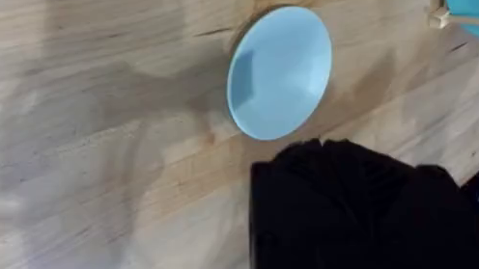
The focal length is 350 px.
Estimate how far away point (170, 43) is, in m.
0.231
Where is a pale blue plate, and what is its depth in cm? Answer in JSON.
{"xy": [281, 61], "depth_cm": 28.9}
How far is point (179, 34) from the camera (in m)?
0.232
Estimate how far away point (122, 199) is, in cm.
25.2
